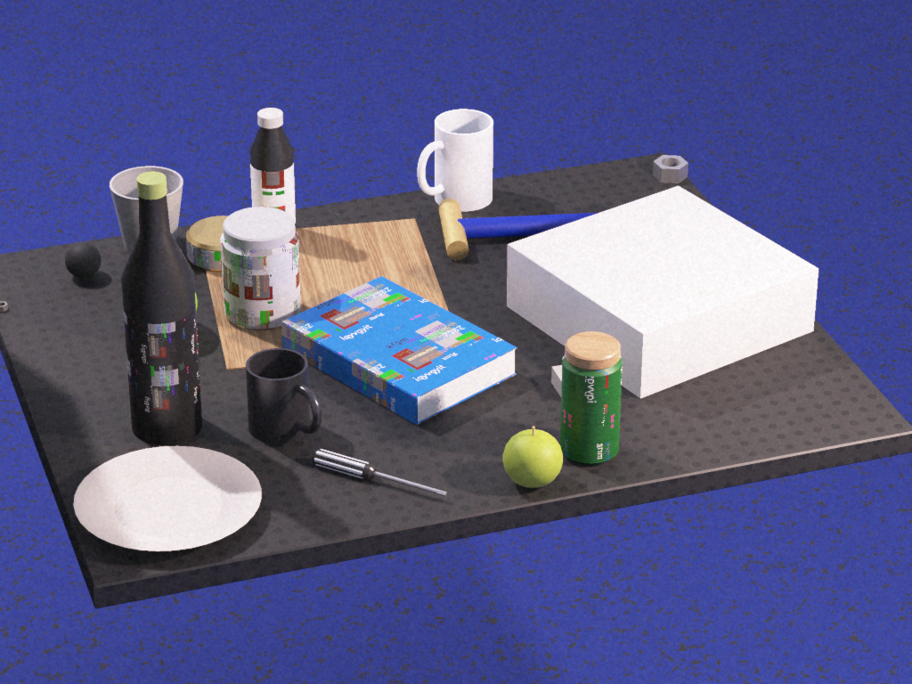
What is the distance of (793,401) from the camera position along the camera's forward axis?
2909mm

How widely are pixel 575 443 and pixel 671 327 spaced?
197 mm

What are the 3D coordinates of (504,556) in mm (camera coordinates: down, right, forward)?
(314, 71, 3873)

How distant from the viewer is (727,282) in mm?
2966

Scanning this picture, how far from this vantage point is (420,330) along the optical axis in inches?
116.77

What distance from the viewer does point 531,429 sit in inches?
108.52

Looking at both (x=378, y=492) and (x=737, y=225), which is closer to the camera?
(x=378, y=492)

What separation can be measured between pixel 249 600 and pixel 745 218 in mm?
1422

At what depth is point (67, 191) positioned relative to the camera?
4.866 meters

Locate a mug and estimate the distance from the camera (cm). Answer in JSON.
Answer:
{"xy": [280, 396], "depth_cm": 280.2}

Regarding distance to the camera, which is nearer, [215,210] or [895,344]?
[895,344]

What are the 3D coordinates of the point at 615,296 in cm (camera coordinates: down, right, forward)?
(-5.1, 17.8, 294.0)

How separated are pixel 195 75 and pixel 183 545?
108.95 inches

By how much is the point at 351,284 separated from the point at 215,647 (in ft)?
2.536

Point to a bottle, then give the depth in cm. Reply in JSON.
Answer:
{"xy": [160, 326], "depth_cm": 275.5}

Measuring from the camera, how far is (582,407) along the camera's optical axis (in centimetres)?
275.6

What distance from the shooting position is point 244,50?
5.403 meters

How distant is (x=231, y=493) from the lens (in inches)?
107.66

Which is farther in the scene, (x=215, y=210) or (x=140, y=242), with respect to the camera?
(x=215, y=210)
